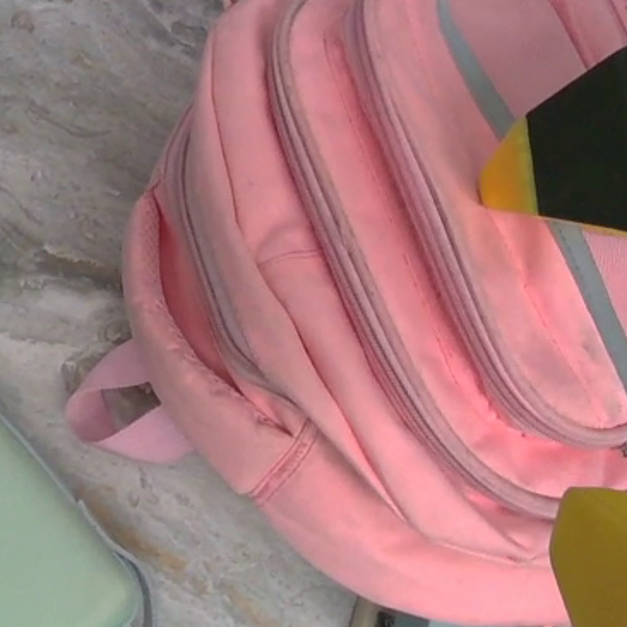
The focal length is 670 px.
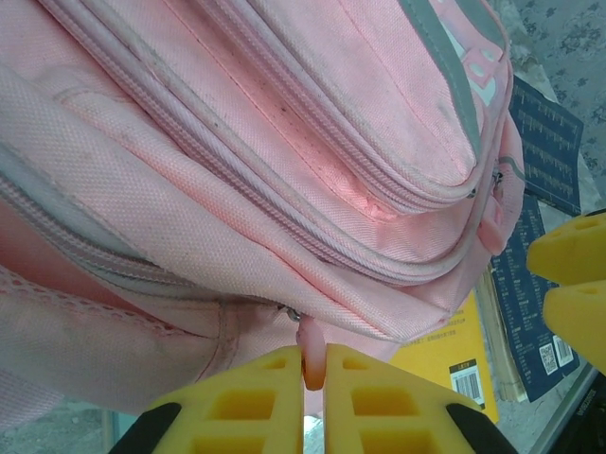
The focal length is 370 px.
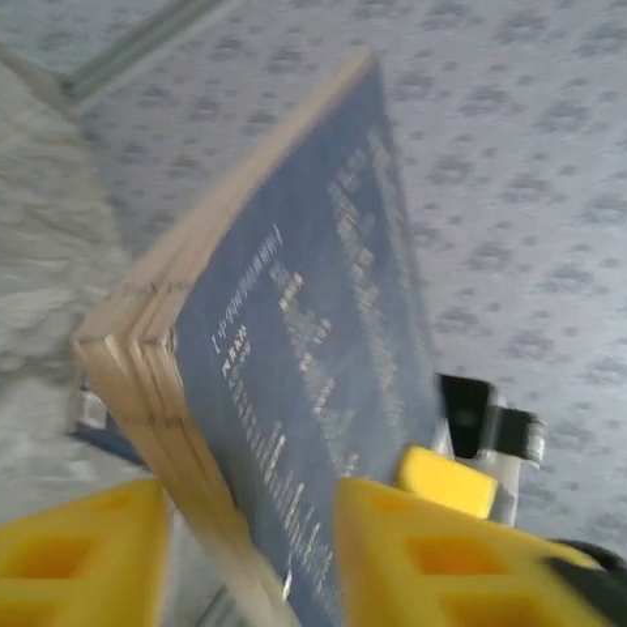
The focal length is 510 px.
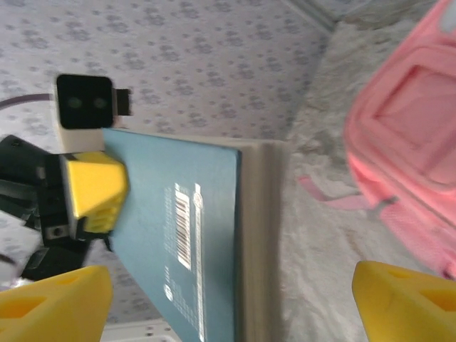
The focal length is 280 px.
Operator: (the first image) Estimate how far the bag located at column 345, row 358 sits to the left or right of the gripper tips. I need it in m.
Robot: right by 0.045
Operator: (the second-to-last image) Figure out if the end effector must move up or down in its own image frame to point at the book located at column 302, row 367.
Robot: up
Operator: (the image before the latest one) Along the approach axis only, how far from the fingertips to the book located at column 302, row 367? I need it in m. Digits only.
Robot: 0.026
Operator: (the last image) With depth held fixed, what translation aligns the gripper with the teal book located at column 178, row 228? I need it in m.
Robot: left by 0.021 and up by 0.004
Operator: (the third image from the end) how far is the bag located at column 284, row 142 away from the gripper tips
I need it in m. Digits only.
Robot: 0.067
